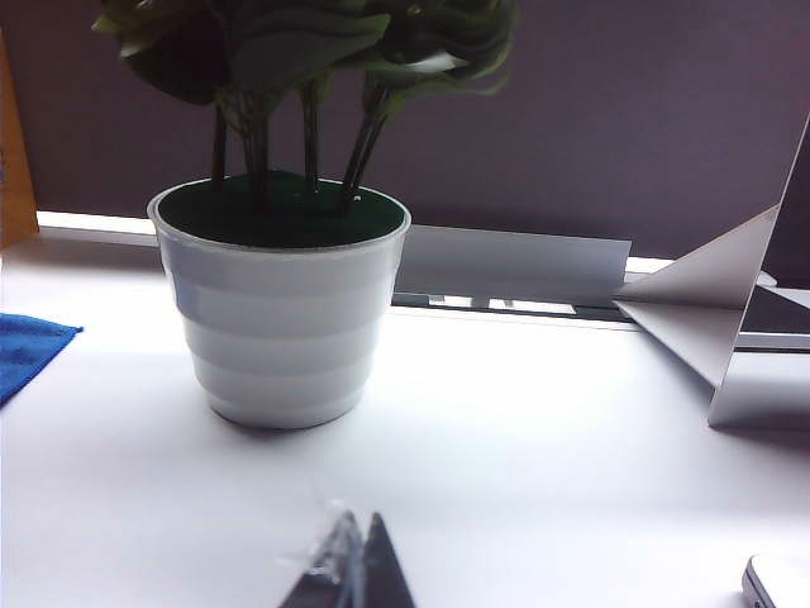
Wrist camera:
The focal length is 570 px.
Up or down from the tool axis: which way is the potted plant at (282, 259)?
down

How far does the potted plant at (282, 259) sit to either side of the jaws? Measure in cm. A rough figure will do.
left: 6cm

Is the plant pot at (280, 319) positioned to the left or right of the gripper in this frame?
left

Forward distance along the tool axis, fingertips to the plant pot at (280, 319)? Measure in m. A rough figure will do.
0.21m

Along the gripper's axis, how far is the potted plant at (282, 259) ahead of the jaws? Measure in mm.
211mm

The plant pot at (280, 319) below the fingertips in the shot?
no

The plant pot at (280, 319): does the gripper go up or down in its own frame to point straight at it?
down

